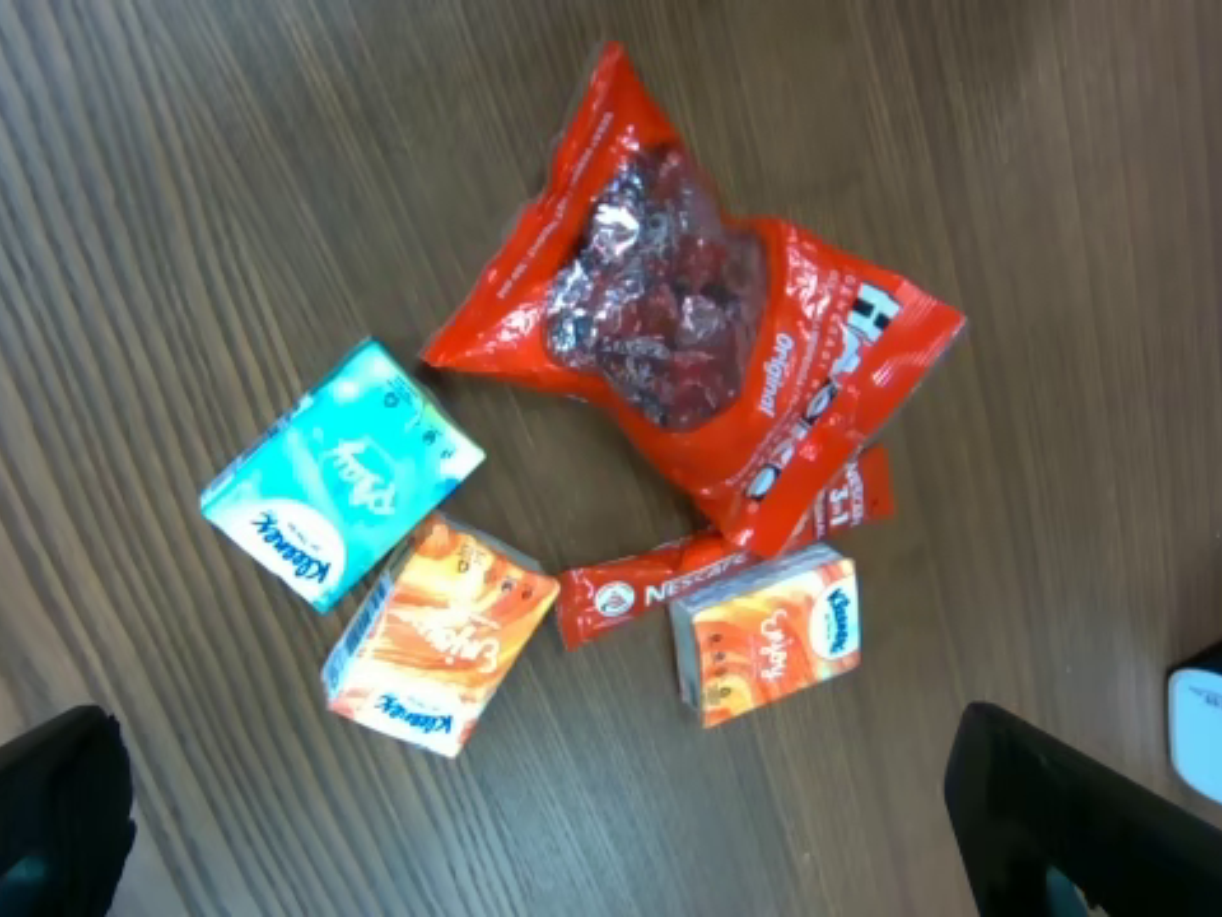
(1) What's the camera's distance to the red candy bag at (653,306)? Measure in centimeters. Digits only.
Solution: 26.3
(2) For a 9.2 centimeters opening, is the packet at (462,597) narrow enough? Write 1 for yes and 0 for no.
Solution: 1
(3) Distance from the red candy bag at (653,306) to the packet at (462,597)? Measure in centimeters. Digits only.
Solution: 11.3
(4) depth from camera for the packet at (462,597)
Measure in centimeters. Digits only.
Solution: 27.6
